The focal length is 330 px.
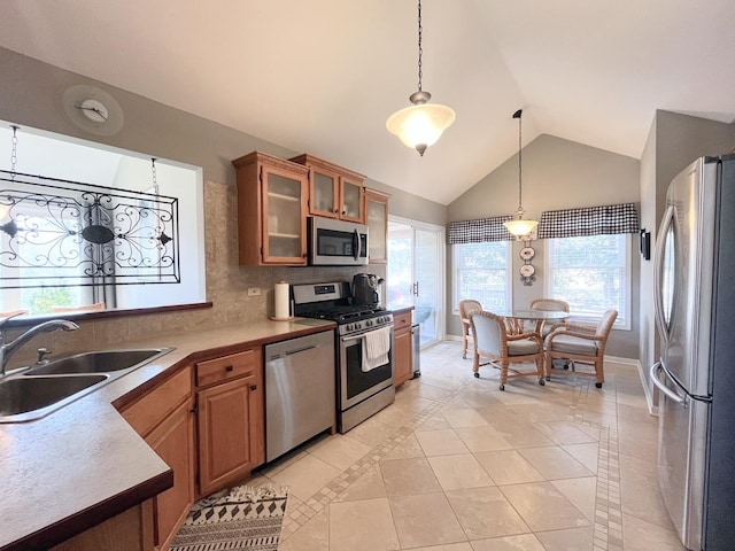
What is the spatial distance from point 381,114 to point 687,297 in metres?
2.70

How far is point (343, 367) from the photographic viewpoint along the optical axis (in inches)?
105

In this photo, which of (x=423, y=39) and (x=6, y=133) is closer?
(x=423, y=39)

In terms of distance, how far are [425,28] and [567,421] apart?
3.41m

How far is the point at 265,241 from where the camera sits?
8.45 feet

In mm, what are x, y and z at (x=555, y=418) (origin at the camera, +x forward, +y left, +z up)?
(2951, -1660, -1264)

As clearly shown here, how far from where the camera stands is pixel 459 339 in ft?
19.2

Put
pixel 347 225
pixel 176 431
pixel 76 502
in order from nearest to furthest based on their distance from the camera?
pixel 76 502, pixel 176 431, pixel 347 225

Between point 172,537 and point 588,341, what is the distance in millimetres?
4148

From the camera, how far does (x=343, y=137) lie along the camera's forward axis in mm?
3283

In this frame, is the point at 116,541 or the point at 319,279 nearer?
the point at 116,541

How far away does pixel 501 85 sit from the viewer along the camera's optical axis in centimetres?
351

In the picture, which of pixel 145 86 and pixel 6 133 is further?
pixel 6 133

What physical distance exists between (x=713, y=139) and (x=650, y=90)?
2.17ft

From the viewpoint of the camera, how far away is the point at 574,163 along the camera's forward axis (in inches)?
186

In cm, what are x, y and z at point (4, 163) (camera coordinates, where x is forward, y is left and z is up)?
(376, 410, 126)

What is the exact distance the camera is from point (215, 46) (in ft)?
6.84

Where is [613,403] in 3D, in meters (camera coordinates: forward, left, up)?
(3.24, -2.39, -1.24)

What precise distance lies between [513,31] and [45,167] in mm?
5344

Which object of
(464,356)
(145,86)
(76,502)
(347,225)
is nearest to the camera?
(76,502)

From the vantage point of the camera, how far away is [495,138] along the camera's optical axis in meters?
4.53

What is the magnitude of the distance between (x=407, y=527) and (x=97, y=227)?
2.64 m

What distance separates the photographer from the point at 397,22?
2.39 metres
